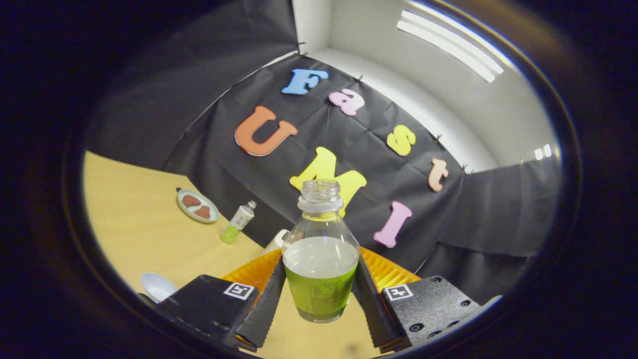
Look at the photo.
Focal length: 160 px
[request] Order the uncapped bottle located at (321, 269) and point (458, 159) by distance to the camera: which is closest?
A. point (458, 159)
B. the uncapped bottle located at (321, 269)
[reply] B.
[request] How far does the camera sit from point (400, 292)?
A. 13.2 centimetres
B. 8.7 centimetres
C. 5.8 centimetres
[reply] C.
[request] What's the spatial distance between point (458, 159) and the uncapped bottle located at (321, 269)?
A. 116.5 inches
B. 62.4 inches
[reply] B.
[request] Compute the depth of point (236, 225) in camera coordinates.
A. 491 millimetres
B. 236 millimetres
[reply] A.
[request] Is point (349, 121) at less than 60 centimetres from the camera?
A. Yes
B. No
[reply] B.
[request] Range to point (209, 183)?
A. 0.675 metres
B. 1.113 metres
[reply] A.
